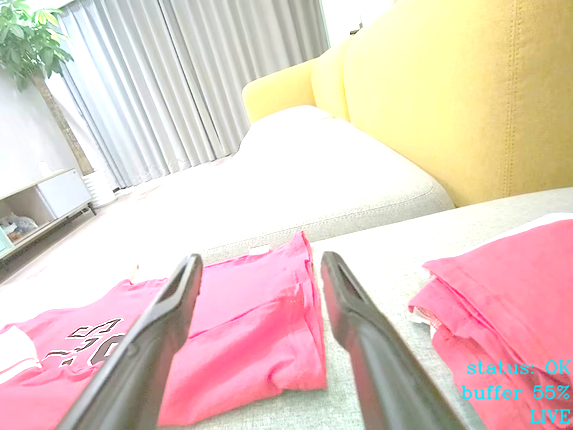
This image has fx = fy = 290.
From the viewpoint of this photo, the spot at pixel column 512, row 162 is 18.7 inches away.
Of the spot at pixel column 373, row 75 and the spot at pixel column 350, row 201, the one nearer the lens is the spot at pixel column 350, row 201.
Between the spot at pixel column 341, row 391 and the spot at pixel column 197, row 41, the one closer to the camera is the spot at pixel column 341, row 391.
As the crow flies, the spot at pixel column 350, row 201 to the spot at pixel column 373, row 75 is 25.1 inches.
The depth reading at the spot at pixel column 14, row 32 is 88.2 inches.
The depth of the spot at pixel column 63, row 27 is 119.7 inches.
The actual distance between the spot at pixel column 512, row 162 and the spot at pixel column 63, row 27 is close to 167.4 inches.
